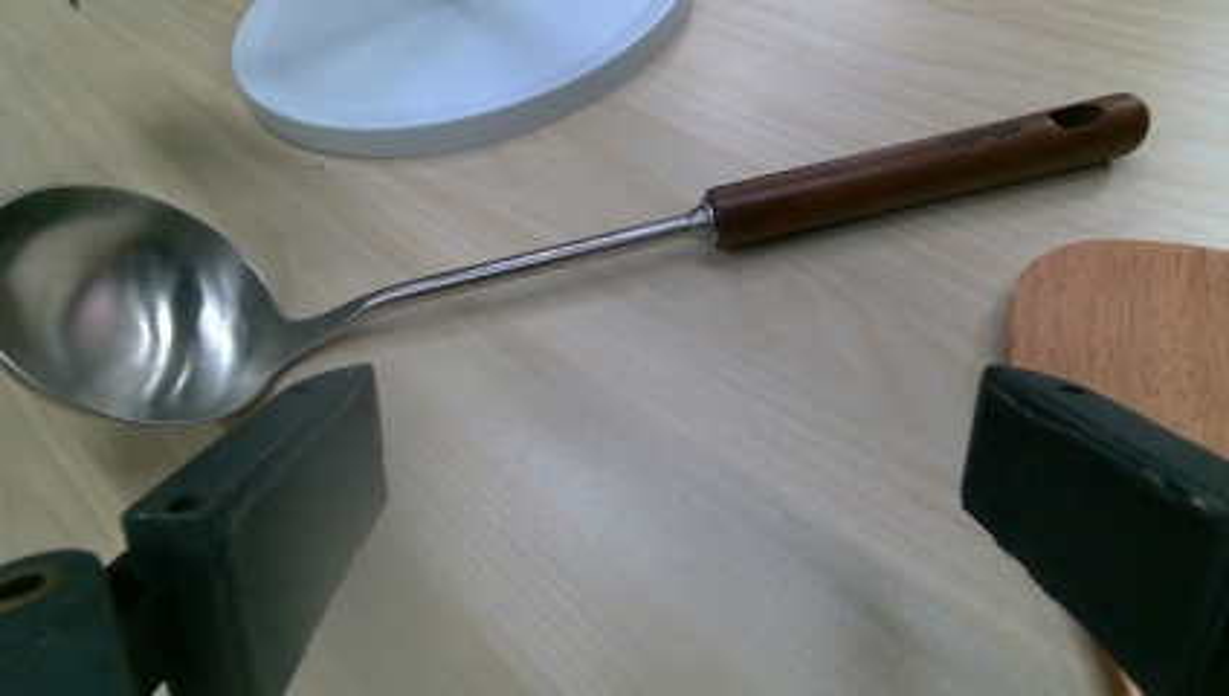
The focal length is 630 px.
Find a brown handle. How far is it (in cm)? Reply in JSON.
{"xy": [1056, 140], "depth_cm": 17.3}
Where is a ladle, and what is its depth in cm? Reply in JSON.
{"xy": [146, 334], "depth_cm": 16.2}
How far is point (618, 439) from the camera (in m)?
0.154
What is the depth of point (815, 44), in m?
0.234
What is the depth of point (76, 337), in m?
0.150
